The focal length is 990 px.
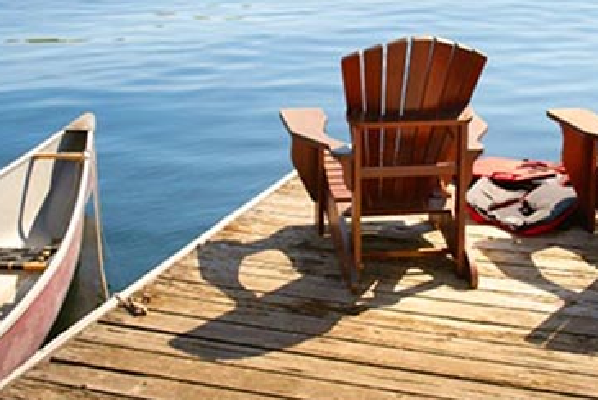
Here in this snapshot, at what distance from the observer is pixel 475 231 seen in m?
5.61

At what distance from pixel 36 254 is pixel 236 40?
10.5 m

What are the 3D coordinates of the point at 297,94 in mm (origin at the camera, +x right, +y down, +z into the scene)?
(-19, -1316, 12315)

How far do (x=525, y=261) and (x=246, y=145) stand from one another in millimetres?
5745

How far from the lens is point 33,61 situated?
14.5m

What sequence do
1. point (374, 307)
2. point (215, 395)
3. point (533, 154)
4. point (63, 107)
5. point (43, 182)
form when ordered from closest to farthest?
point (215, 395) → point (374, 307) → point (43, 182) → point (533, 154) → point (63, 107)

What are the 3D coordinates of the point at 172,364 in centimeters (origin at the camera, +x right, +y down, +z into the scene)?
(-51, 67, 418)

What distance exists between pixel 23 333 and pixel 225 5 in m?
15.1

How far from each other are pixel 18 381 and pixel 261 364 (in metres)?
0.96

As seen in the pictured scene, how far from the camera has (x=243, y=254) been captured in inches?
212

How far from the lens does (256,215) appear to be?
6041 mm

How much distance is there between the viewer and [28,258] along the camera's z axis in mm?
5741

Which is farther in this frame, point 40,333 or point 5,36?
point 5,36

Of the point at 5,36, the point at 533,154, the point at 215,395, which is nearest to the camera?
the point at 215,395

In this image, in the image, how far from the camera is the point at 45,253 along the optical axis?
19.2ft

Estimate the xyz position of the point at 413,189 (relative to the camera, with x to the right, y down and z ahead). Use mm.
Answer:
(587, -55, 5067)

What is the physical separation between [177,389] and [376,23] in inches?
527

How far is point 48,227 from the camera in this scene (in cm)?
676

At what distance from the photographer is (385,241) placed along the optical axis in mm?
5526

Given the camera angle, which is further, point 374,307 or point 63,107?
point 63,107

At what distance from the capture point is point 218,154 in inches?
404

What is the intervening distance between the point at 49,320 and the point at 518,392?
2672 millimetres

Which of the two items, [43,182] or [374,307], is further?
[43,182]
